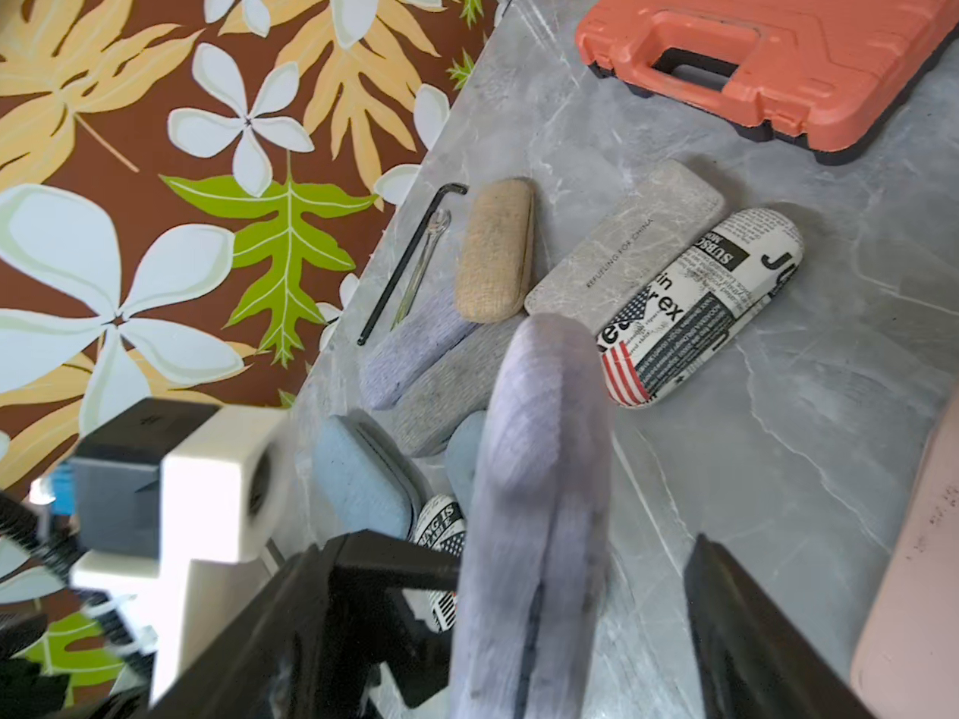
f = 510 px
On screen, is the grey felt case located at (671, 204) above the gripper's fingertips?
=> yes
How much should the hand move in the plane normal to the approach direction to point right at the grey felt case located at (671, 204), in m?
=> 0.132 m right, 0.028 m down
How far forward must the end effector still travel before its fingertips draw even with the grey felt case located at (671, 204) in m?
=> 0.303 m
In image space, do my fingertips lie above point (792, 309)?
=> no
